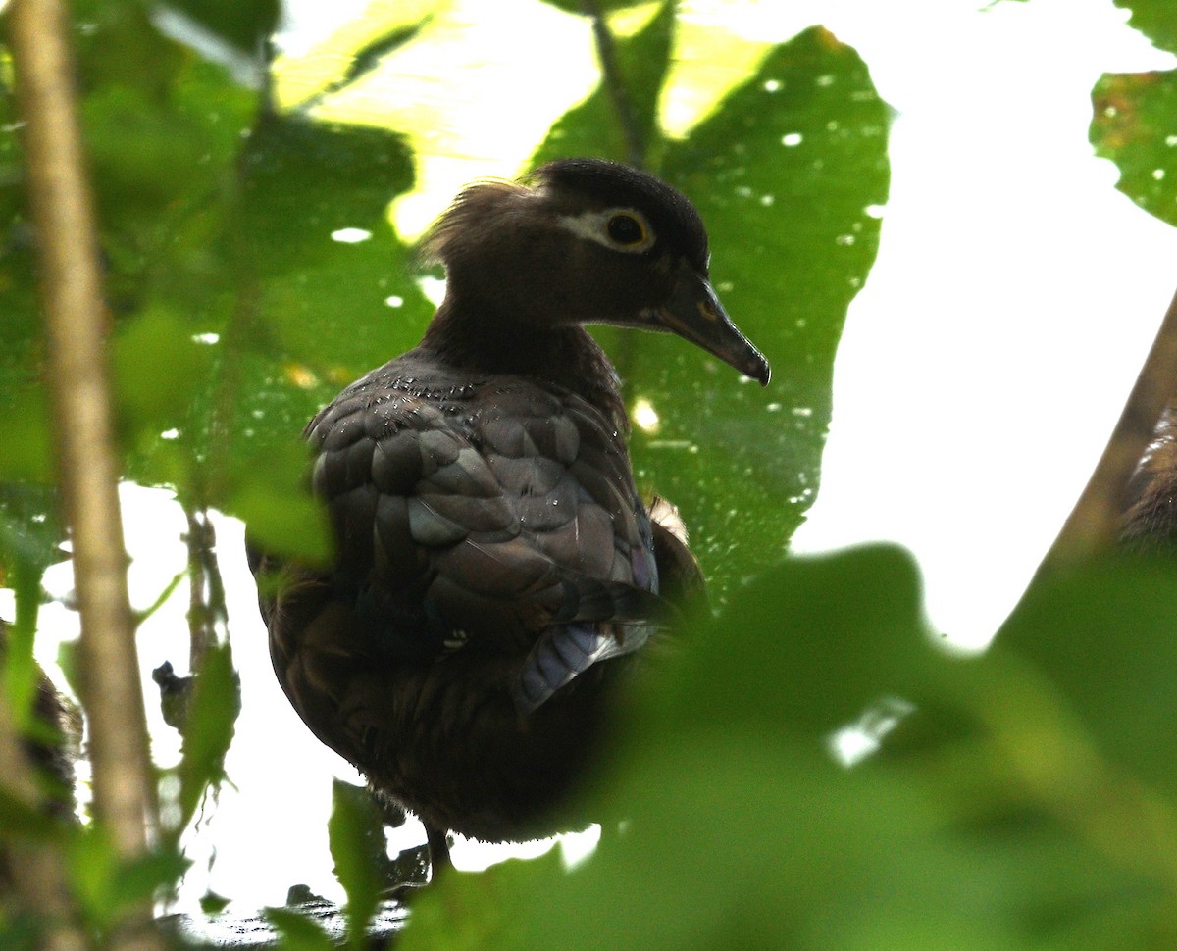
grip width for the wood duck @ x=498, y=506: 11.0 centimetres
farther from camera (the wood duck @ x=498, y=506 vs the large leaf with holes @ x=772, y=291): the large leaf with holes
